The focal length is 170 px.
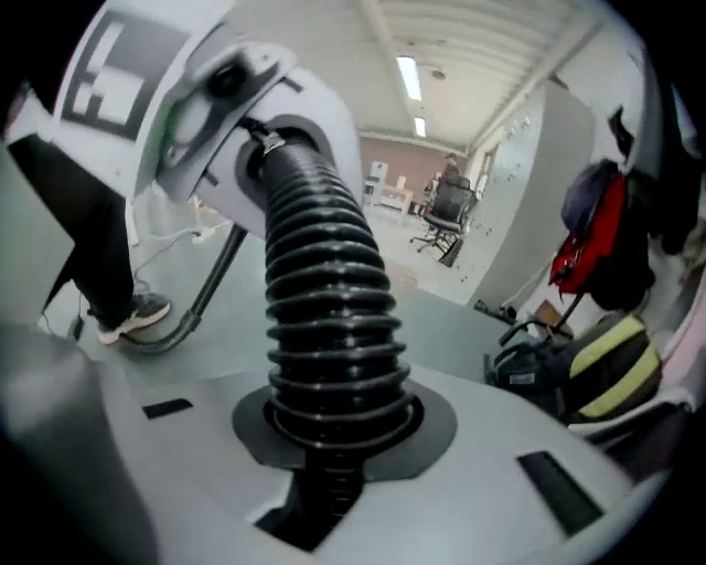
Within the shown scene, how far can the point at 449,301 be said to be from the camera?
729 millimetres

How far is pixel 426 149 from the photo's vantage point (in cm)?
430.1

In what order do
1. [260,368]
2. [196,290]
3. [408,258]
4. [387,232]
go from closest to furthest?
1. [260,368]
2. [196,290]
3. [408,258]
4. [387,232]

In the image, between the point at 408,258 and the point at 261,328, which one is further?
the point at 408,258

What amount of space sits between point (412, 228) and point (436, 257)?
1.449 metres

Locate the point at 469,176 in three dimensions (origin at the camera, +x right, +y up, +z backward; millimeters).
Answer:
(3450, 2873, -3711)

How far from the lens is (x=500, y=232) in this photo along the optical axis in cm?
89.3

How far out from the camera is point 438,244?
2260 mm

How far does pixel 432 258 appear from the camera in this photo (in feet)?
7.029

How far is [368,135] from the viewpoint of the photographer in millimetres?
4872

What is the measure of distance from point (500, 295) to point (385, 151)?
593.1 centimetres

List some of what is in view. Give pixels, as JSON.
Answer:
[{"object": "hose", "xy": [325, 297]}]

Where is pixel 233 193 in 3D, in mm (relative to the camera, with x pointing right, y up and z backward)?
(-71, 51, -85)

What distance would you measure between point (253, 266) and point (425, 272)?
5.508ft

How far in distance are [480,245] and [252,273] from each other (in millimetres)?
1626

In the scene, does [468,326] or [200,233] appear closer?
[468,326]

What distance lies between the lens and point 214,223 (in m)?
1.031

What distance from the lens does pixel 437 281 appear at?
5.299 feet
